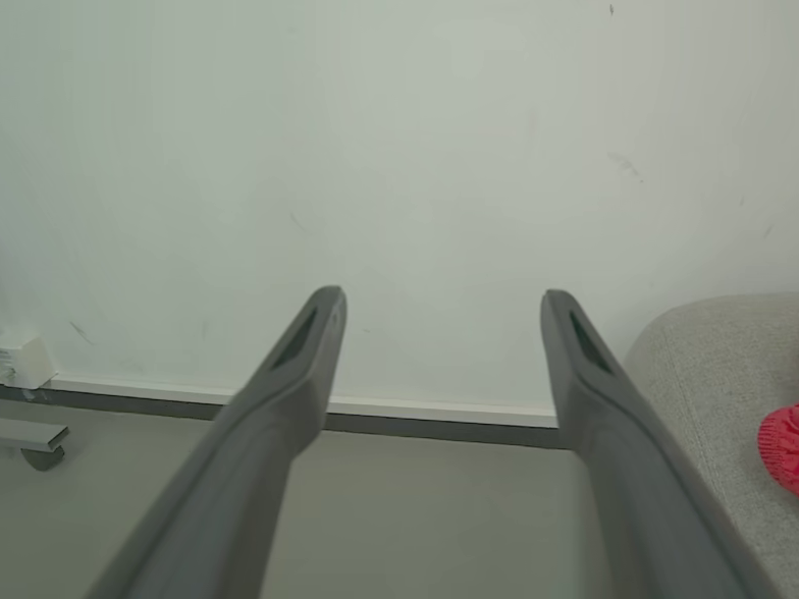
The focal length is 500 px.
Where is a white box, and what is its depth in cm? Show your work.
Position in the image: (18, 352)
Edges: (12, 333), (31, 388)
Size in the image = sqrt((31 - 12)**2 + (388 - 333)**2) = 58 px
Actual size ~ 10.4 cm
Depth = focal length * actual size / size in the image = 500 * 10.4 / 58 = 89.7 cm
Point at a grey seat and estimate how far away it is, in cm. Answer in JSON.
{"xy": [716, 358], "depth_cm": 37.9}
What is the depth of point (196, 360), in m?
0.825
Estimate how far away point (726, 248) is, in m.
0.568
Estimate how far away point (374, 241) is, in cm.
66.0
